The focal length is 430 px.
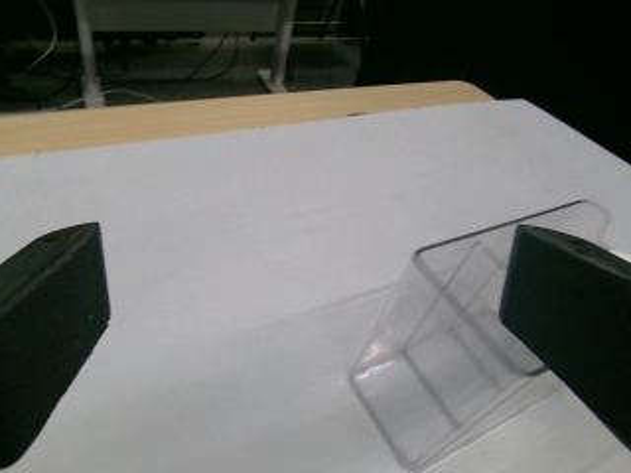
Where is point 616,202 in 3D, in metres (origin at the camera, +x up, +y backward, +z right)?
(0.035, -0.456, 0.300)

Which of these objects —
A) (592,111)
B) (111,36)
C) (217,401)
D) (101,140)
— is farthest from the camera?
(111,36)

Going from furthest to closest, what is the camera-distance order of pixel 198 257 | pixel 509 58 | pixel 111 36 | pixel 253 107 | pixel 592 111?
pixel 111 36 → pixel 509 58 → pixel 592 111 → pixel 253 107 → pixel 198 257

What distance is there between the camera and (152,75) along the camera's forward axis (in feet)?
5.473

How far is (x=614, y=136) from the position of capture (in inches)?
35.40

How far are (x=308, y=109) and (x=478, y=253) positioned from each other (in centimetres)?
34.6

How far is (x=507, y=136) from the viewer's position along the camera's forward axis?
51.2 cm

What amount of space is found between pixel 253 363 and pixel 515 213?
28.6cm

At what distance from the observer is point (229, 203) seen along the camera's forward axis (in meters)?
0.328

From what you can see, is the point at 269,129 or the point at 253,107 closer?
the point at 269,129

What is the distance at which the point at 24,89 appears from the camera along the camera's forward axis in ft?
4.776

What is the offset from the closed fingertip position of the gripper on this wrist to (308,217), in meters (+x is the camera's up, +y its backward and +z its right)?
(0.017, -0.225, -0.006)

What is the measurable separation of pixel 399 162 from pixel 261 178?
0.466ft

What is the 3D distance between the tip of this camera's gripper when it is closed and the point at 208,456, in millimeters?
145

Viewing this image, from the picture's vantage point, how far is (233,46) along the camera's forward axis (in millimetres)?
2011

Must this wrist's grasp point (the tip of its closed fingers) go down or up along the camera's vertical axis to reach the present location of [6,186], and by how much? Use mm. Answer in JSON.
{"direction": "up", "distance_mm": 39}

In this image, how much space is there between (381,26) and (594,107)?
71.0cm

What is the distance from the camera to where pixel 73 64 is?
1.509 m

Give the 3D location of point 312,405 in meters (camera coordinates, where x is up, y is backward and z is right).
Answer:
(-0.091, -0.231, -0.002)

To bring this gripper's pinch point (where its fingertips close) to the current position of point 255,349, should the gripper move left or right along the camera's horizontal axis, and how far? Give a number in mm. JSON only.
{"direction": "left", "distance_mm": 35}

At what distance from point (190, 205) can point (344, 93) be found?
31.5 cm

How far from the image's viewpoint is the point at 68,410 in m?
0.198

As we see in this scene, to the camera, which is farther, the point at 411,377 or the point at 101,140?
the point at 101,140

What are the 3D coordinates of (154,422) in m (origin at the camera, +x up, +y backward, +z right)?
(-0.092, -0.204, -0.080)

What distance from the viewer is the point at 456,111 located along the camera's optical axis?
0.534 m

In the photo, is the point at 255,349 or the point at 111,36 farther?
the point at 111,36

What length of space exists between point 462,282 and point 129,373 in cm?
17.8
